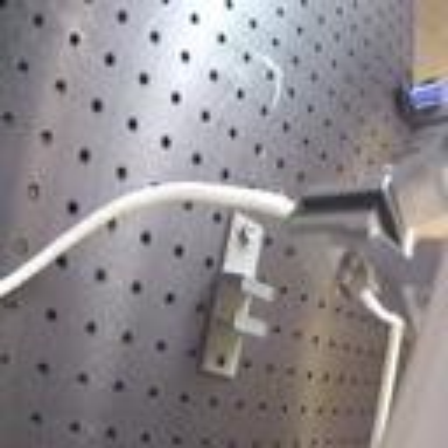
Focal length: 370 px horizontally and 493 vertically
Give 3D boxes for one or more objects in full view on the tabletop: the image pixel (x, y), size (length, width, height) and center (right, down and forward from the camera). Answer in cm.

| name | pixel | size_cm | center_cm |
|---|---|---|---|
| metal bracket | [236, 285] | [8.9, 3.3, 3.0] | [1.3, 4.1, 26.0] |

